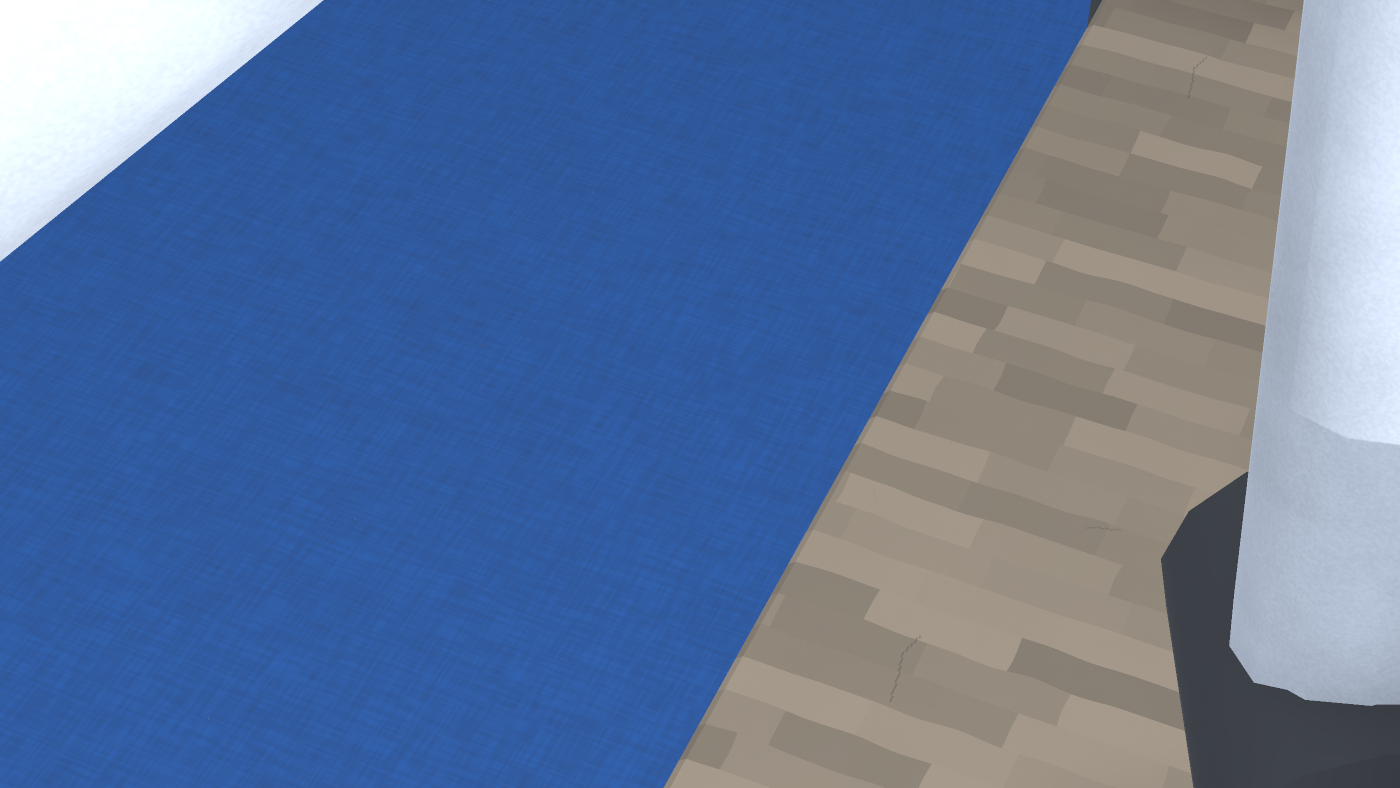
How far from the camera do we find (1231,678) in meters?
0.459

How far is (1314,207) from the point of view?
0.374 metres

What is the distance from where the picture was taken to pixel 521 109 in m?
2.239

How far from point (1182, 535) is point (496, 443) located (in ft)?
4.860

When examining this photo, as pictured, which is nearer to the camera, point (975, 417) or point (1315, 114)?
point (1315, 114)

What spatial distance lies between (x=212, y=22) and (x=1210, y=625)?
276 millimetres

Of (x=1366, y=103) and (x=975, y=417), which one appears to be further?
(x=975, y=417)

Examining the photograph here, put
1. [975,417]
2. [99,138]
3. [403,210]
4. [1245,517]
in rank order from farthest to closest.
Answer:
1. [403,210]
2. [975,417]
3. [1245,517]
4. [99,138]

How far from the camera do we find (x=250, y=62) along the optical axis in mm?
2281

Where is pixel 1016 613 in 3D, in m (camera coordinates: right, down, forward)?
(0.080, 0.056, 0.640)

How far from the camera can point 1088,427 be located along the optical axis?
68.6 centimetres

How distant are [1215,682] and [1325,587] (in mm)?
47

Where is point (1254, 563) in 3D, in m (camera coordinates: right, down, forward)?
(0.096, 0.029, 0.438)

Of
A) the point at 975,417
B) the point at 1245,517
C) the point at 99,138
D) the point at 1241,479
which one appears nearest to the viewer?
the point at 99,138

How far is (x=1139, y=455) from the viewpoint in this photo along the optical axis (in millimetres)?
679

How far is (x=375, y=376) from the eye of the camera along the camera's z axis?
2.001 meters

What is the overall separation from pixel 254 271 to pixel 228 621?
0.374 metres

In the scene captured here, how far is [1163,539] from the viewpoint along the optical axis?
65.8cm

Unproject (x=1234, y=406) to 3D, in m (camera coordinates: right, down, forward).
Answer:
(0.146, 0.003, 0.693)

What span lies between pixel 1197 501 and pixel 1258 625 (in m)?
0.227

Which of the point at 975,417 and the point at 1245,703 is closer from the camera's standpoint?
the point at 1245,703

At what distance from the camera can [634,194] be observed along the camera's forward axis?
2.161 metres

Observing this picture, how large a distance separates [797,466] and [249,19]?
1696mm
